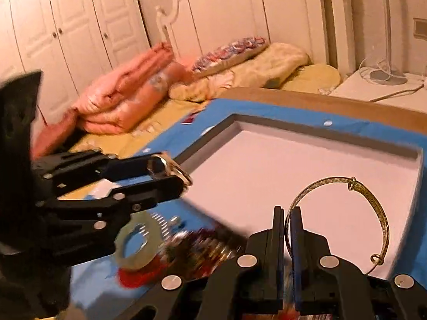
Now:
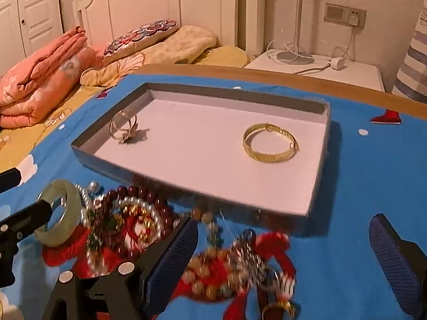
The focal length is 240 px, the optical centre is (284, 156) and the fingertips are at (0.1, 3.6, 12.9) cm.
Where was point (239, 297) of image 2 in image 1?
out of view
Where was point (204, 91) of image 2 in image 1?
[294, 127]
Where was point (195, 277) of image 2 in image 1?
out of view
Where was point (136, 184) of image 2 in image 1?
[218, 227]
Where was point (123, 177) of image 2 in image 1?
[206, 218]
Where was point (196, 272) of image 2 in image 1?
out of view
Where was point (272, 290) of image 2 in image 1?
out of view
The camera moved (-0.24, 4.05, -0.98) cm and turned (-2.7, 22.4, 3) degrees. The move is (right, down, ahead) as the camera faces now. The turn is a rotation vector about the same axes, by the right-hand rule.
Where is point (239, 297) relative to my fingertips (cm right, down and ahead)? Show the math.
In image 1: out of view, so can't triangulate
Depth by eye ≈ 14.6 cm
Right of the camera ≈ -3.2 cm
Down from the camera ≈ 10.0 cm
Offset = (right, down, depth) − fingertips = (-3.2, 10.0, 14.6) − (0.1, 3.6, 12.9) = (-3.3, 6.4, 1.7) cm
Is that point where the fingertips would close? no
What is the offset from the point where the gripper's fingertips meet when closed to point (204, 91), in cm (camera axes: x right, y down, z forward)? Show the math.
In image 1: (294, 127)
Lens distortion: too large to triangulate
Depth by eye ≈ 31.8 cm
Right of the camera ≈ -11.3 cm
Down from the camera ≈ -9.2 cm
Offset = (right, down, depth) − fingertips = (-11.3, -9.2, 31.8) − (0.1, 3.6, 12.9) = (-11.4, -12.8, 18.9) cm
Is that point where the fingertips would close? no
